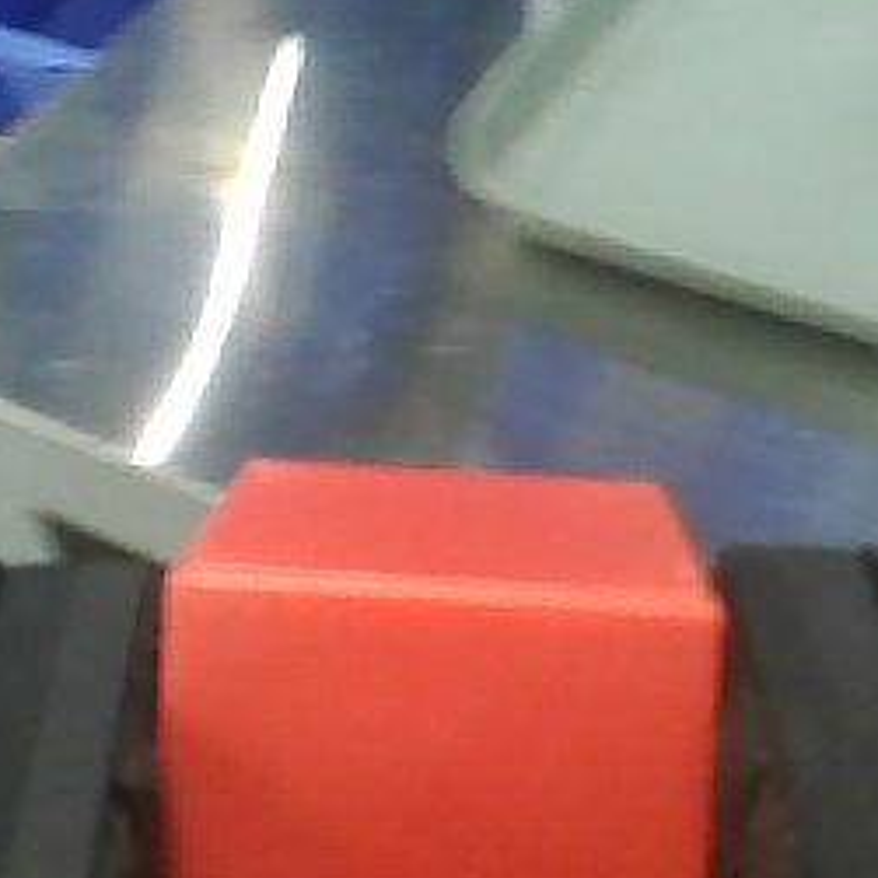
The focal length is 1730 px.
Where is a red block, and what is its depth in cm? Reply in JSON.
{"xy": [442, 680], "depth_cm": 9.8}
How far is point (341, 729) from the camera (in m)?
0.099
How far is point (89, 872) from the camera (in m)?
0.084
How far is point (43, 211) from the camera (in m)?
0.471
